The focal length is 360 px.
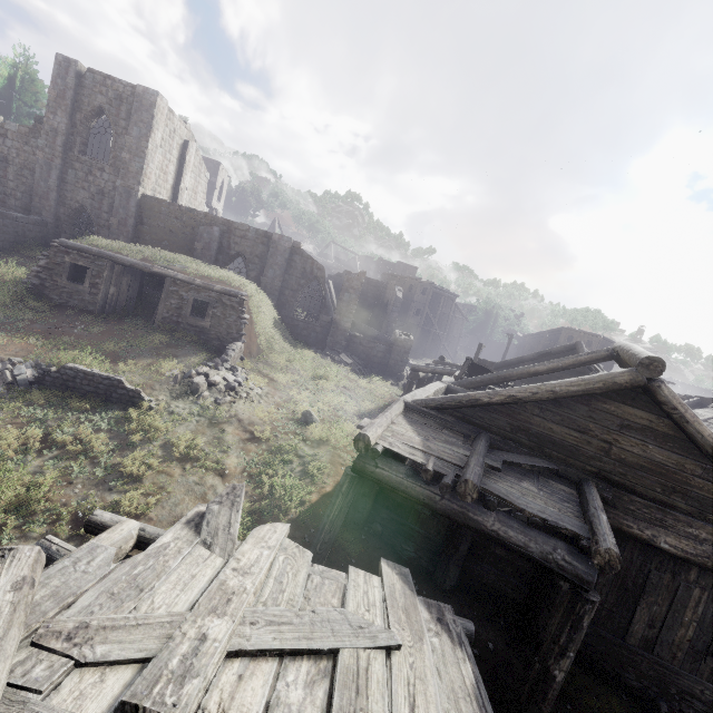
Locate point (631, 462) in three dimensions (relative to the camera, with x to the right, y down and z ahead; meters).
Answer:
(5.72, 2.22, 7.43)

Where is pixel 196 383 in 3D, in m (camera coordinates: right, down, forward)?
(-5.74, 0.98, 12.79)

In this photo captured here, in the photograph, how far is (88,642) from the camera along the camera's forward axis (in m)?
2.93

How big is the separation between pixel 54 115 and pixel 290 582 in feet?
97.8

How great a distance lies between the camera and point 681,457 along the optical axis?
23.1ft

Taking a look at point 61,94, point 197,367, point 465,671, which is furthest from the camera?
point 61,94

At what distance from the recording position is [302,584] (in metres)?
4.39

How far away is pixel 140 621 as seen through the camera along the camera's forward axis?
3236 millimetres

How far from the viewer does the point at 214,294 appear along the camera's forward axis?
16.4 metres

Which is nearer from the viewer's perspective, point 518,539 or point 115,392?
point 518,539

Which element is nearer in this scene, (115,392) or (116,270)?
(115,392)

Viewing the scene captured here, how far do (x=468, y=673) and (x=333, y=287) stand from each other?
41.9 m

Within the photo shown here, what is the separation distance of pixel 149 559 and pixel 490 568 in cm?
742

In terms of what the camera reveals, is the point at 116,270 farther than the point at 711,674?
Yes

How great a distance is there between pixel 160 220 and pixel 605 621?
2791 centimetres

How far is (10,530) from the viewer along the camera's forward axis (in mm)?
7121

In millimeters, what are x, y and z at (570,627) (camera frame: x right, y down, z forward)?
(3522, 4456, 5855)

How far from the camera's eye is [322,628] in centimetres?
369

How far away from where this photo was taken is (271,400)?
1432 centimetres

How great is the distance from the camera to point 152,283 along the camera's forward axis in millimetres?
21469

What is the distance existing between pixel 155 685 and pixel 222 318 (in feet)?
49.9

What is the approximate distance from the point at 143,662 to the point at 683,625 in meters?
9.53

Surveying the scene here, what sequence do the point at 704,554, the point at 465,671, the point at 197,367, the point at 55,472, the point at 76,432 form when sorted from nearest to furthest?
the point at 465,671 < the point at 704,554 < the point at 55,472 < the point at 76,432 < the point at 197,367
